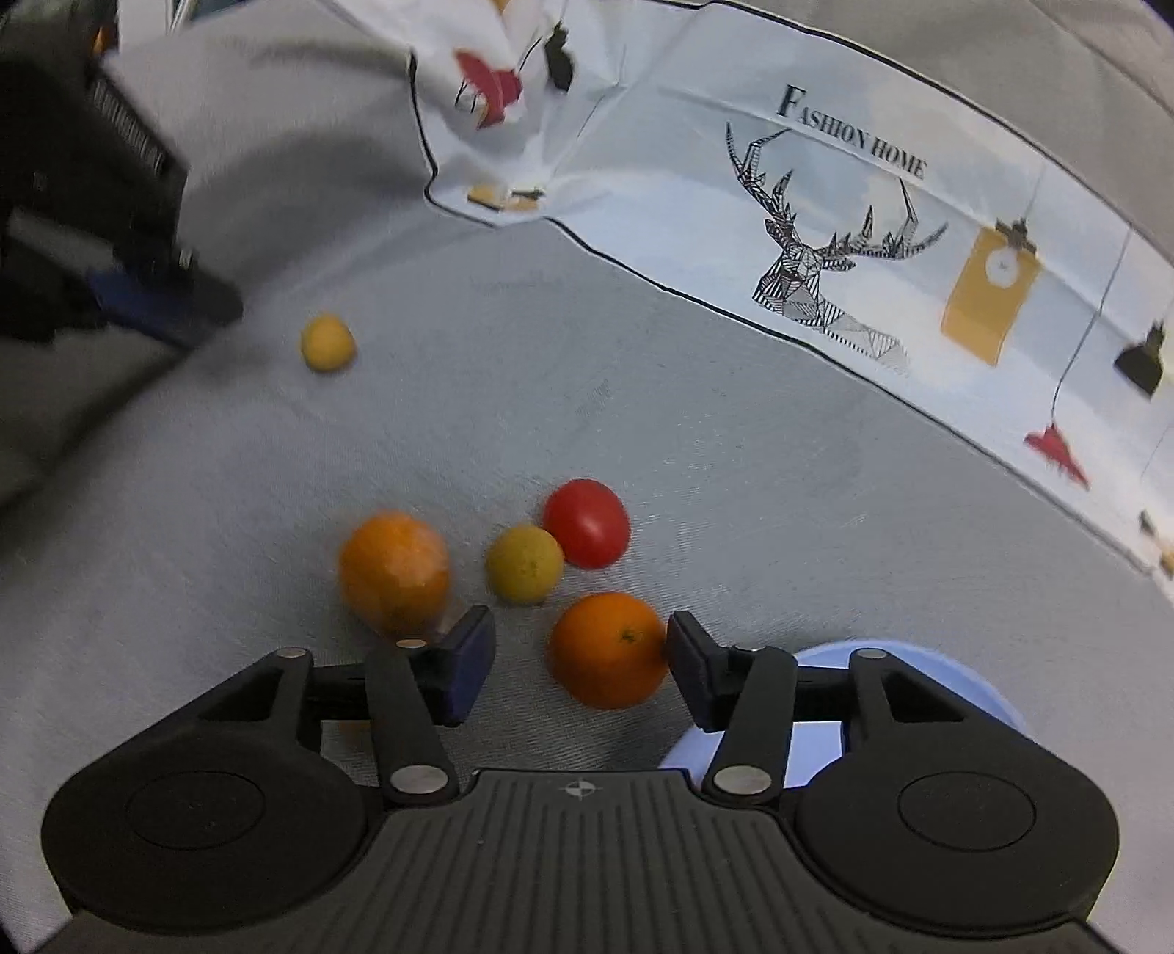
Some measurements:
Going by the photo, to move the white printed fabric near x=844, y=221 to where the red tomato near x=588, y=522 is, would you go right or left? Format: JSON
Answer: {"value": "left"}
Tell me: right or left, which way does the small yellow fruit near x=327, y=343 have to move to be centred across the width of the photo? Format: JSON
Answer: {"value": "right"}
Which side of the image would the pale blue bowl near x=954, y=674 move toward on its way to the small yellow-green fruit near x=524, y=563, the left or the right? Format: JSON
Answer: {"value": "left"}
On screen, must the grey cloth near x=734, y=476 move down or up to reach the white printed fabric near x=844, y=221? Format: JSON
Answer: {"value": "up"}
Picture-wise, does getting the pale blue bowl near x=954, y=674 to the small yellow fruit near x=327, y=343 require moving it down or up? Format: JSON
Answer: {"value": "up"}
